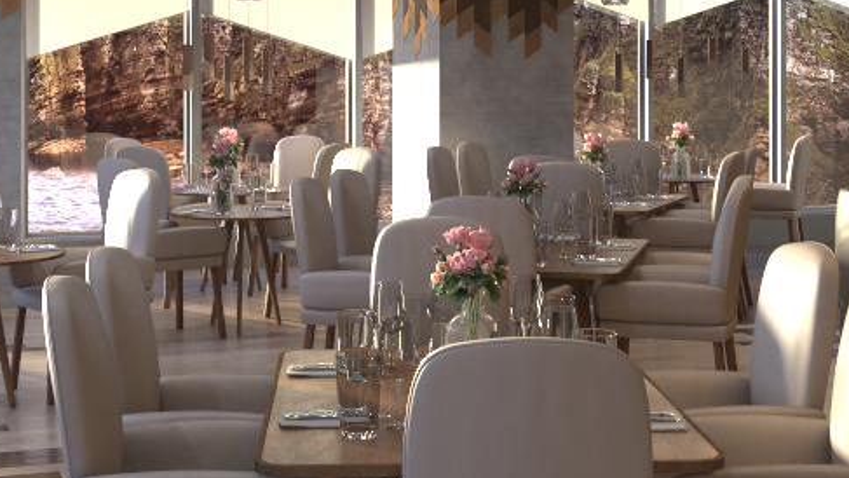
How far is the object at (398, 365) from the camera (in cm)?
339.9
